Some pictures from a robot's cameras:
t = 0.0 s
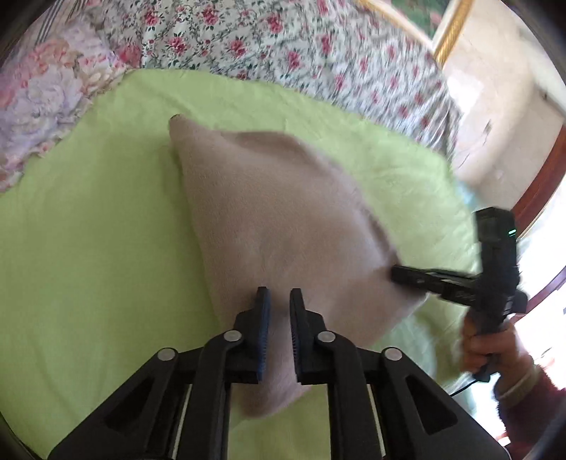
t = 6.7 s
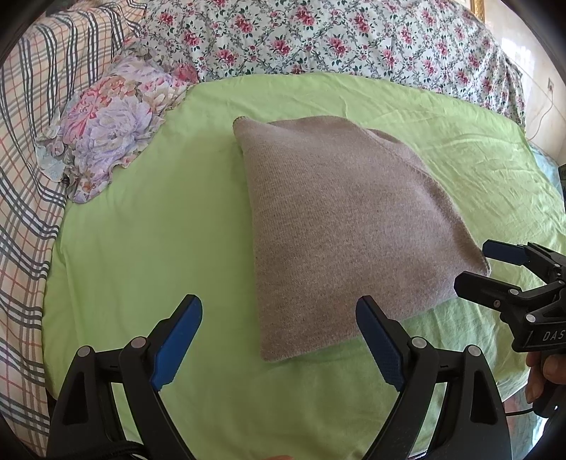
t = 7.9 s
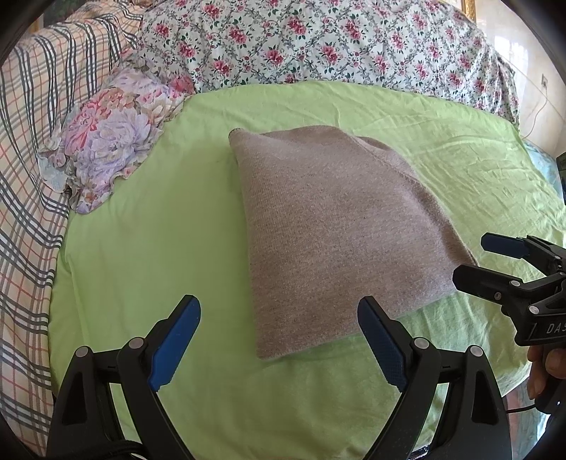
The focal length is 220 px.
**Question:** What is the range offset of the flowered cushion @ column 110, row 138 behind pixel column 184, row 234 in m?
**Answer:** 0.060 m

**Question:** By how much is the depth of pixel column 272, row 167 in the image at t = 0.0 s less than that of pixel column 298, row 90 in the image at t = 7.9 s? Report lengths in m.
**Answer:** 0.223 m

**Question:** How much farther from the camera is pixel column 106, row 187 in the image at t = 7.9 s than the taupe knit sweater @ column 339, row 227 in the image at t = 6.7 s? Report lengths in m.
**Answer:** 0.140 m

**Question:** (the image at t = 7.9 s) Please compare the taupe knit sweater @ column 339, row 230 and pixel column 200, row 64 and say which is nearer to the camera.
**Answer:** The taupe knit sweater @ column 339, row 230

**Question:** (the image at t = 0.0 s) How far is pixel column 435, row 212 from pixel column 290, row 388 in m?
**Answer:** 0.548 m

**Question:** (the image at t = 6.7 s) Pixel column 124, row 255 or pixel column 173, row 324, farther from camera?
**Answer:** Pixel column 124, row 255

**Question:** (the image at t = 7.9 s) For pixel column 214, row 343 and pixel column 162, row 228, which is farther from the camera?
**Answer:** Pixel column 162, row 228

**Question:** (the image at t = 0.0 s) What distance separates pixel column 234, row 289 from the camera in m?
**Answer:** 0.145 m

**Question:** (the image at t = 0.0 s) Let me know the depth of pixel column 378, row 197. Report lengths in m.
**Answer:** 0.382 m

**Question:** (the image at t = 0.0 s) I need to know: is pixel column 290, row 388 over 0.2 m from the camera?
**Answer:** No

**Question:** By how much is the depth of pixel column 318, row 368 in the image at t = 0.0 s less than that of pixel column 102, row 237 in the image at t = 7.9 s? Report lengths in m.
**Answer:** 0.185 m

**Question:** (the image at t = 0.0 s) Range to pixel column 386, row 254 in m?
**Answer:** 0.236 m

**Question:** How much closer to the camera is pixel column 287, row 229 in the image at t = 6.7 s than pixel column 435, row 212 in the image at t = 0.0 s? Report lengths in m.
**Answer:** 0.287 m

